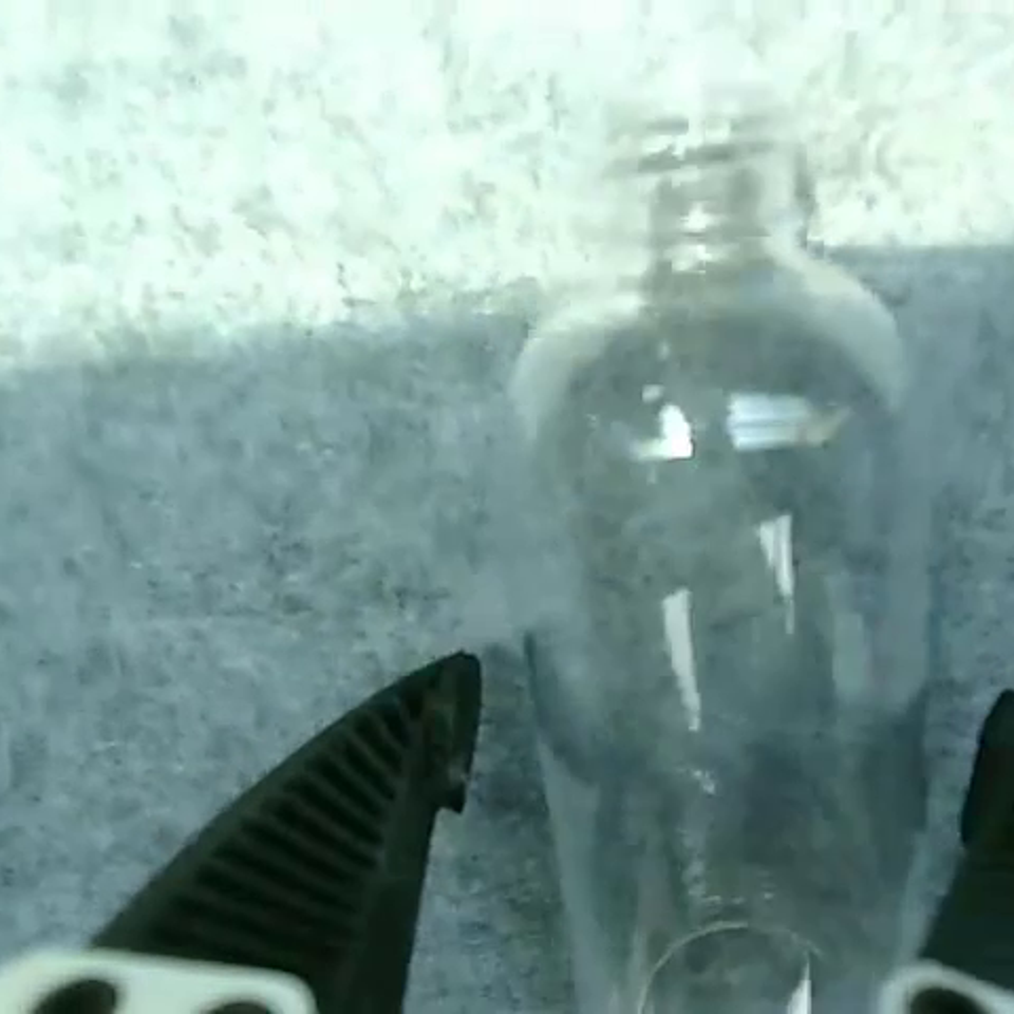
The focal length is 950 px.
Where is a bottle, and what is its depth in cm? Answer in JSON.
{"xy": [717, 396], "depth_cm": 10.5}
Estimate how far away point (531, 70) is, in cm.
9.9
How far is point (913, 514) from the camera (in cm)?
11.7
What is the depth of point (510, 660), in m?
0.128
